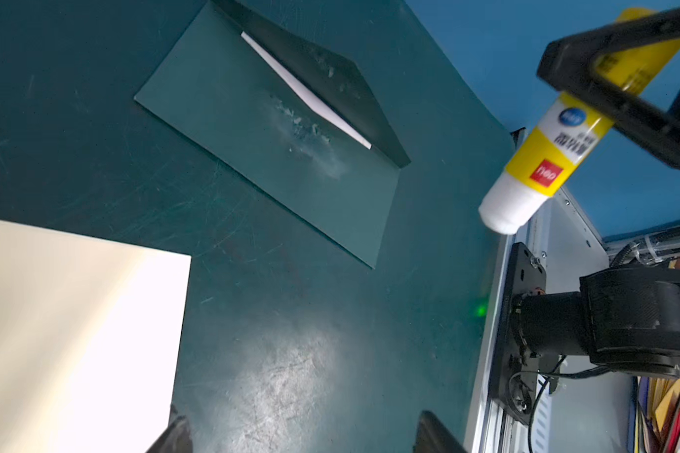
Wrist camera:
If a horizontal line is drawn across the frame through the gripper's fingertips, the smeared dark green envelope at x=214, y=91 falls above it.
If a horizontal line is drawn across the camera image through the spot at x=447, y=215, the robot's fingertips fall below it.
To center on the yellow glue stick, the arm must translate right.
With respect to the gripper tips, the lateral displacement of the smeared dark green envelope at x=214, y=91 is 68 millimetres to the left.
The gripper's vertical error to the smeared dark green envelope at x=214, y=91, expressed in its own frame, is 62 millimetres up.
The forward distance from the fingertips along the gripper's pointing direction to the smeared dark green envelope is 198 millimetres.
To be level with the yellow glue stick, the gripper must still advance 90 millimetres.
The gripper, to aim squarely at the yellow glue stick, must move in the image up.
